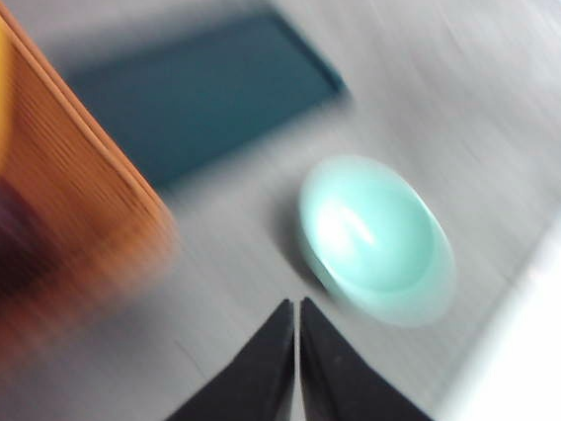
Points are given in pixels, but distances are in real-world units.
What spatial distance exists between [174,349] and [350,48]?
0.422 m

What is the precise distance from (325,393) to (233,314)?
281 mm

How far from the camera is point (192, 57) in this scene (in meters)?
0.479

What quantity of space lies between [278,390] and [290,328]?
0.017 m

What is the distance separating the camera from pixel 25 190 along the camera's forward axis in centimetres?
35.2

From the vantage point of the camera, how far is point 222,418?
72 mm

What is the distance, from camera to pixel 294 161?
0.451 m

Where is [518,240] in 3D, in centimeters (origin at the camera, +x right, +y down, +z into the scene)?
(25.7, 3.3, 47.9)

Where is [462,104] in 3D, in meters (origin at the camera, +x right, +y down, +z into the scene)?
(0.237, -0.139, 0.576)

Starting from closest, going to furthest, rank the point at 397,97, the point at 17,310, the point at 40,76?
the point at 17,310 → the point at 40,76 → the point at 397,97

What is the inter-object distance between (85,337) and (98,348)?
0.038 ft

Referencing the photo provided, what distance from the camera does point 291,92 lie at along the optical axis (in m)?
0.495

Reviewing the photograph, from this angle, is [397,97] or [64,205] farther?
[397,97]

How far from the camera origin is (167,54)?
1.546 feet

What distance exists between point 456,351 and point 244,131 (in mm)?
283

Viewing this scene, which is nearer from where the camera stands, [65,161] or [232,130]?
[65,161]

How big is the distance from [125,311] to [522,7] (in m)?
0.808

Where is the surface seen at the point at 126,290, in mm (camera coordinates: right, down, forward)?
(-114, 59, 341)

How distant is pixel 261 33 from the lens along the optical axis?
532 mm

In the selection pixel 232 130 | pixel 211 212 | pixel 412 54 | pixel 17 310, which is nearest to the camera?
pixel 17 310

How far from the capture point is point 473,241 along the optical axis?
18.15 inches

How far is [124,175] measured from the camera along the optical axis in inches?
12.50

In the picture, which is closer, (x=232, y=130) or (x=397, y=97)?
(x=232, y=130)
